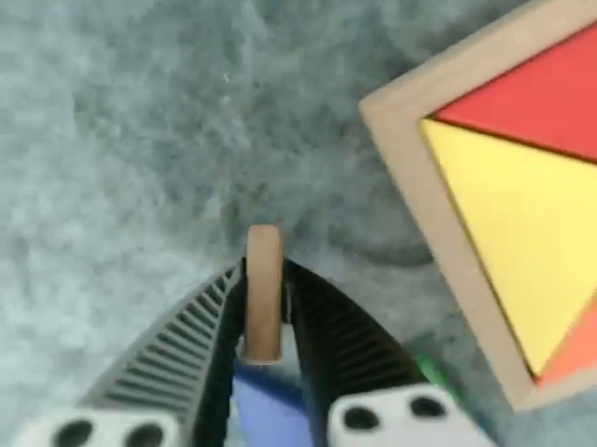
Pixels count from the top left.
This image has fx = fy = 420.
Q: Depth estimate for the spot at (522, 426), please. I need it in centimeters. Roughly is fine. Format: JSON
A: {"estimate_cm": 17}
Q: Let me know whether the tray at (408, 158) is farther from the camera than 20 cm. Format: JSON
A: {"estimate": false}
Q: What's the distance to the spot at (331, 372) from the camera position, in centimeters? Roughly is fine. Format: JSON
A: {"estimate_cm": 8}
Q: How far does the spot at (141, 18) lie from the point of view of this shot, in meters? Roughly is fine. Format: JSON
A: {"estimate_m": 0.09}
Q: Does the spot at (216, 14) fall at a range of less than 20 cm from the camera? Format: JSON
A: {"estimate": true}
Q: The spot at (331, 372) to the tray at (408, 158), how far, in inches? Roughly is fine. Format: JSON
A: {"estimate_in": 2}
